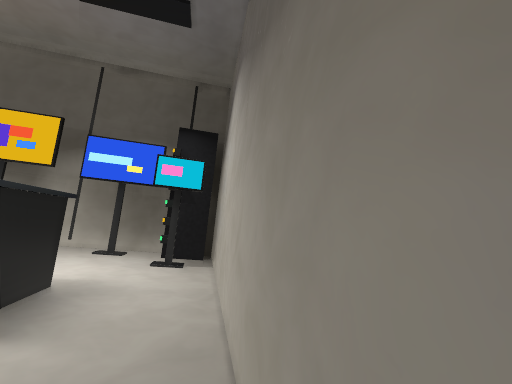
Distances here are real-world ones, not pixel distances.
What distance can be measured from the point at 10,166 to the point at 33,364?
4750mm

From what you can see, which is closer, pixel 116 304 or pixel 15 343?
pixel 15 343

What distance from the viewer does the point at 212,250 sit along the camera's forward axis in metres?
4.522

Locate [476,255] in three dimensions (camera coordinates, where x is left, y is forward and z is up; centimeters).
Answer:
(-18.5, 20.5, -5.3)

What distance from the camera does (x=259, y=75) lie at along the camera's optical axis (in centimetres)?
150.1

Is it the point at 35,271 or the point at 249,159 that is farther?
the point at 35,271

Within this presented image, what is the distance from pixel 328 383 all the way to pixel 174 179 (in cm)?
348.9

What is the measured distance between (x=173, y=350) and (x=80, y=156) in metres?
4.521

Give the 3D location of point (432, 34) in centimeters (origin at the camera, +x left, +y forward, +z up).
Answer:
(-20.0, 27.6, 17.8)

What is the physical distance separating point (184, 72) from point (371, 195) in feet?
17.525

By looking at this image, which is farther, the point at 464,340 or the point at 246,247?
the point at 246,247

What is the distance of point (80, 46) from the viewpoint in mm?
4377

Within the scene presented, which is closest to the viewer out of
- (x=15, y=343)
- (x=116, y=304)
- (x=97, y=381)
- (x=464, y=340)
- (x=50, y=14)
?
(x=464, y=340)

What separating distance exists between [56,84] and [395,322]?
6173 mm

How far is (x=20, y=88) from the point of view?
4.431 meters

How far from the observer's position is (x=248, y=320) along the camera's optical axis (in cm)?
99.4

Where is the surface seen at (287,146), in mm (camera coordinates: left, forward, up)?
(-98, 762, 142)

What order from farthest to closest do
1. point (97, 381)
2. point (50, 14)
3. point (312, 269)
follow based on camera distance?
point (50, 14) → point (97, 381) → point (312, 269)

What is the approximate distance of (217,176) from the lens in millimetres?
5001

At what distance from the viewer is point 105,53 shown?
4.505m

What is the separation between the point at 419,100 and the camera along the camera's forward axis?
0.283 m

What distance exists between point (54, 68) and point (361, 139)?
6184mm

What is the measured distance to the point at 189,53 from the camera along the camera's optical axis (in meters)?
4.281
